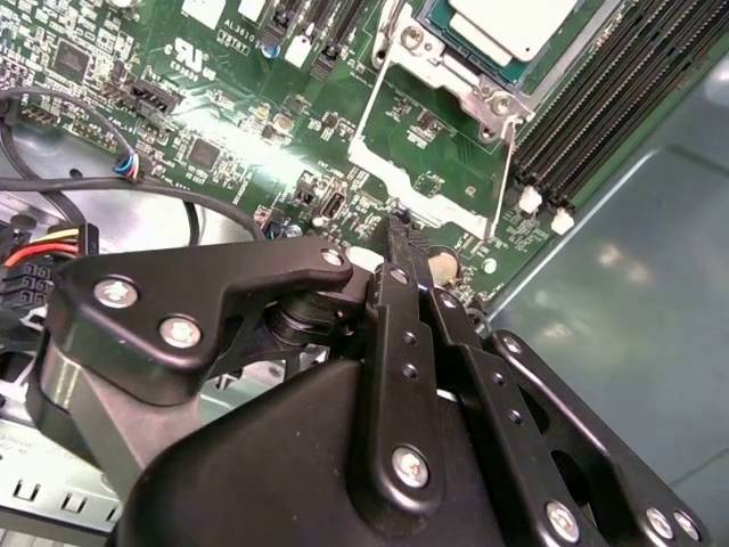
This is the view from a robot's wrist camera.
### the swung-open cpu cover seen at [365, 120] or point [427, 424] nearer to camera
point [427, 424]

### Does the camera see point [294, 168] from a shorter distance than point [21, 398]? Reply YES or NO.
NO.

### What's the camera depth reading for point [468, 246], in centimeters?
22.7

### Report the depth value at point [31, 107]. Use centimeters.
18.3

